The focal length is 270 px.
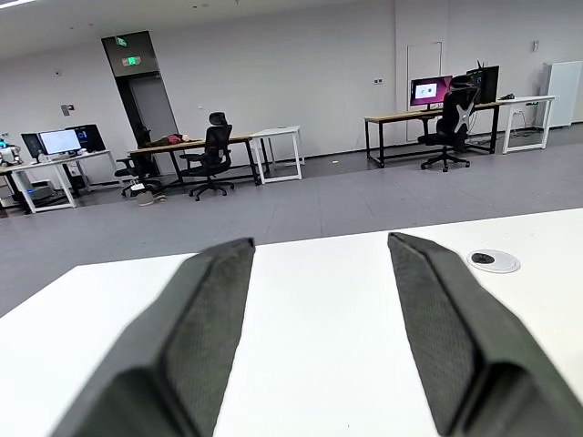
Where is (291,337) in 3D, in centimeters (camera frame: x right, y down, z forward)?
(-1.3, 12.1, 31.7)

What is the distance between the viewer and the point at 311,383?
0.851ft

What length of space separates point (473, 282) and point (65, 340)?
0.49 metres

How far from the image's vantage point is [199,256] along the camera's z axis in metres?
0.07

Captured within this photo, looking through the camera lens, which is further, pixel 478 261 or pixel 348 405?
pixel 478 261

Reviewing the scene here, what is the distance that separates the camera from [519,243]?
0.44 m

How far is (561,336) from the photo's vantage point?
0.904 feet

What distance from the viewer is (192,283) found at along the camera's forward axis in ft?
0.21

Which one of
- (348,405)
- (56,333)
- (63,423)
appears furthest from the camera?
(56,333)

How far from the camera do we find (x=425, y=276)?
2.82 inches

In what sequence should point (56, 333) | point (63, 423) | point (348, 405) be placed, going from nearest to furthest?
1. point (63, 423)
2. point (348, 405)
3. point (56, 333)

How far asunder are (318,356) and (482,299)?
257 millimetres

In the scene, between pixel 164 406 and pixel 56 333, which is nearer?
pixel 164 406

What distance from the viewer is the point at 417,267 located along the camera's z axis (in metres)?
0.08

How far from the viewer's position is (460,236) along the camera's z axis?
0.48 metres

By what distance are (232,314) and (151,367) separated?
0.03 metres

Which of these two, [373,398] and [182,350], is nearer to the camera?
[182,350]

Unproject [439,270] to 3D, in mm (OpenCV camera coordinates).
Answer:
(34, 9, 68)

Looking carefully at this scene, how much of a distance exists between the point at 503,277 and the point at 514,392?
0.40 m

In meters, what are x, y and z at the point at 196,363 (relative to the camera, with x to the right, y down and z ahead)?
(-0.024, 0.029, 0.061)

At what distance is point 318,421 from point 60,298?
49.6 centimetres

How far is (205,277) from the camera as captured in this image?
68mm

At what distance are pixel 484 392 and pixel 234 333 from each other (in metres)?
0.06
